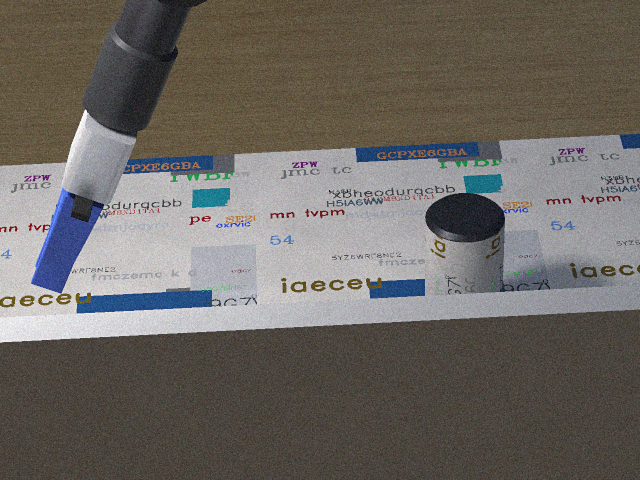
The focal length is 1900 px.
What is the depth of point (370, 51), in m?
3.20
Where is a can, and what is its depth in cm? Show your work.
Pixel: (464, 245)
Edge pixels: (425, 244), (503, 244)
Size in the image = 503 - 425 = 78 px
True size ~ 6.4 cm
Distance from the camera = focal length * true size / size in the image = 1900 * 6.4 / 78 = 155.9 cm
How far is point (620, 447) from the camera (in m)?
1.04
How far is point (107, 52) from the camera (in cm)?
126.9
